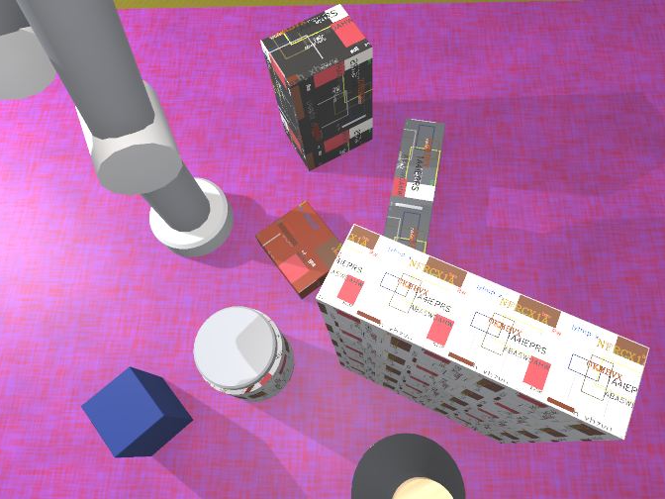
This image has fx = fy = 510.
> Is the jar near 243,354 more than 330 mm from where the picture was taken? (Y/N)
Y
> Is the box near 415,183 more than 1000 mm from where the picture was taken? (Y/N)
N
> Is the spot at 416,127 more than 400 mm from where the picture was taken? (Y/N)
Y
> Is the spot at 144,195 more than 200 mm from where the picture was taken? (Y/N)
Y
